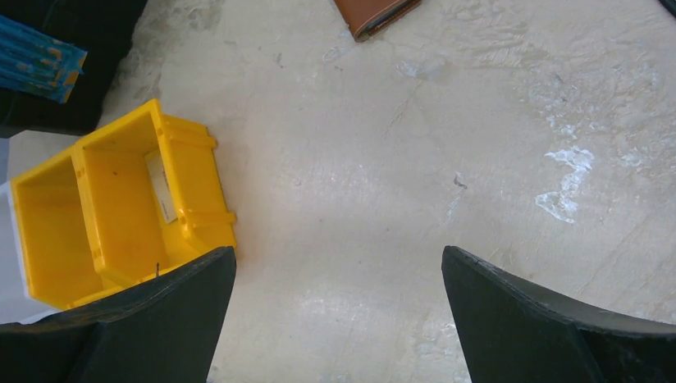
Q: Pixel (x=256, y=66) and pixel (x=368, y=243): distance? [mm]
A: 228
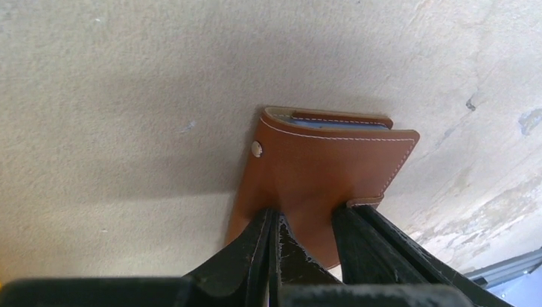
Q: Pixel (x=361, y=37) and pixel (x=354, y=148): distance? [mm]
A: 45
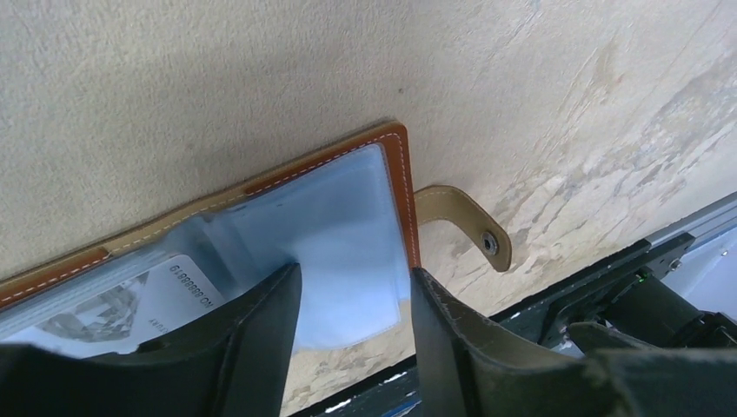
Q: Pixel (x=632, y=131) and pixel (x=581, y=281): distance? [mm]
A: 169
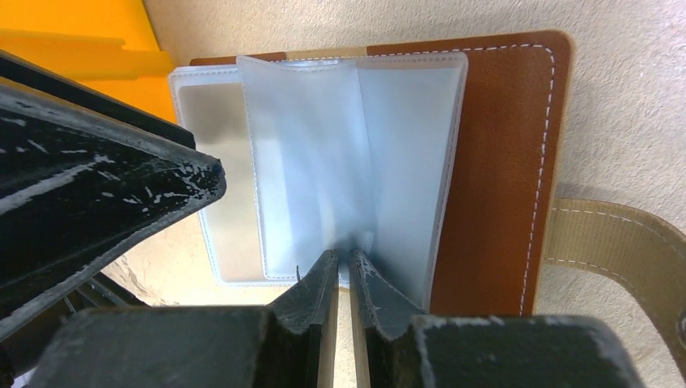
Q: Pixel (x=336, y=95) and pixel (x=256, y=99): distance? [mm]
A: 30
